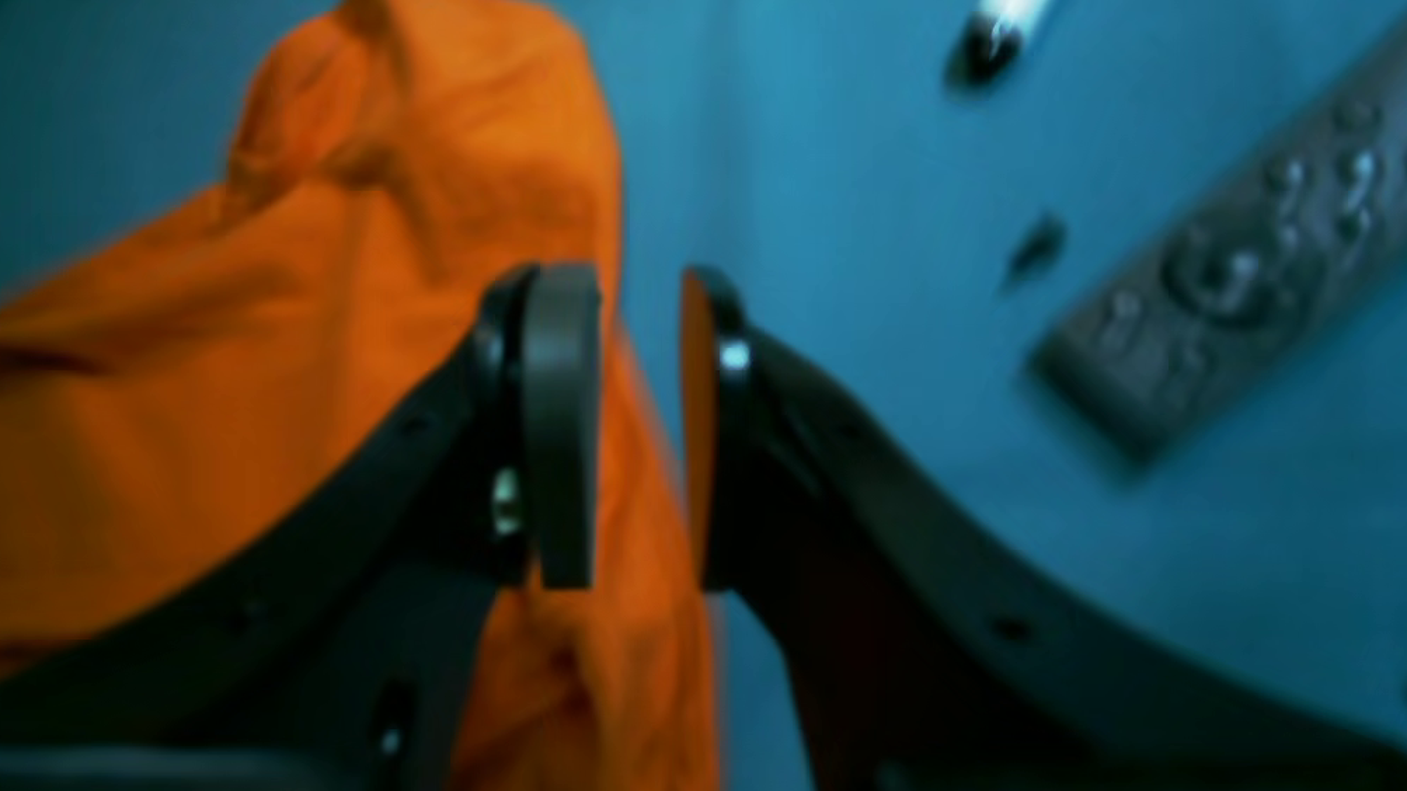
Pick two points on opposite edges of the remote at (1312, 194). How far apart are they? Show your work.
Actual size ≈ 3.8 cm
Endpoints: (1264, 142), (1385, 273)
Size in the image = √((1385 - 1264)² + (273 - 142)²) = 178 px
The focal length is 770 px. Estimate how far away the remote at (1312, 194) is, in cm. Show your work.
Distance from the camera = focal length × actual size / size in the image = 770 × 3.8 / 178 = 16.4 cm
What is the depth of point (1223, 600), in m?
0.176
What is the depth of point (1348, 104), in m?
0.177
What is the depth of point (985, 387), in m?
0.204
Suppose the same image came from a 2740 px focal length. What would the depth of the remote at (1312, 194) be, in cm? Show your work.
Distance from the camera = focal length × actual size / size in the image = 2740 × 3.8 / 178 = 58.5 cm
